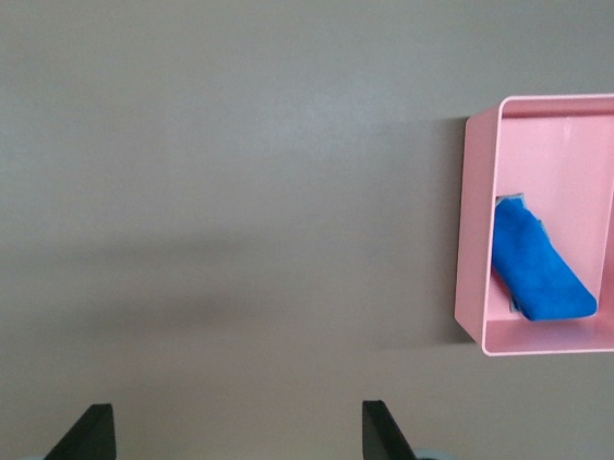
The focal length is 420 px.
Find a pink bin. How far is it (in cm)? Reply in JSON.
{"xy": [544, 148], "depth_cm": 59.3}
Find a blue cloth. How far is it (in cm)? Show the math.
Pixel: (546, 291)
Endpoints: (507, 284), (555, 250)
Apparent size = √((555 - 507)² + (284 - 250)²) = 59 px
Physical size ≈ 7.8 cm
Distance = focal length × physical size / apparent size = 420 × 7.8 / 59 = 55.5 cm
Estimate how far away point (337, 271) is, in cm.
62.4
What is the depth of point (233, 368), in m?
0.651
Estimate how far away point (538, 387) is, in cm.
66.5
